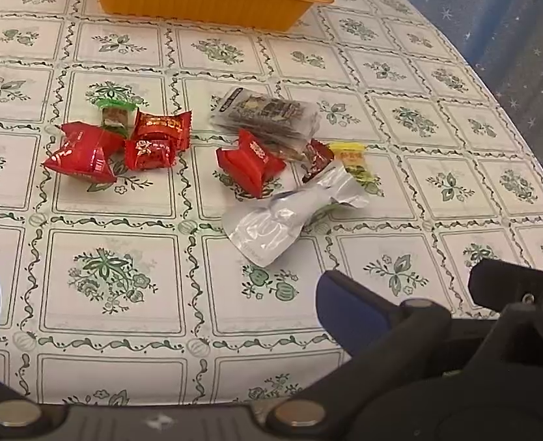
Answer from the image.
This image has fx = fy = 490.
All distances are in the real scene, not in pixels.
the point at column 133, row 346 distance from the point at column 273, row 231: 12.1 centimetres
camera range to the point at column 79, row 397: 24.2 centimetres
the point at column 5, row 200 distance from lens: 29.3 centimetres
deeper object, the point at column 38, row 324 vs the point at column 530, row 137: the point at column 530, row 137
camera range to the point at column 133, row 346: 26.7 centimetres
